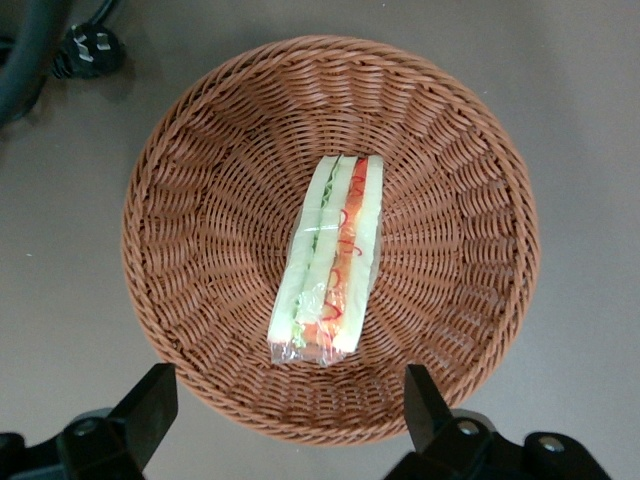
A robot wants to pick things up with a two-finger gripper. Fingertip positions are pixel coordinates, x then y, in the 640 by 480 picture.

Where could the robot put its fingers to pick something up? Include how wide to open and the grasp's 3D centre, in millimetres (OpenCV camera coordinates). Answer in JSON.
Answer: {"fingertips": [[263, 292], [382, 300]], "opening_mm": 69, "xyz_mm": [0, 30, 226]}

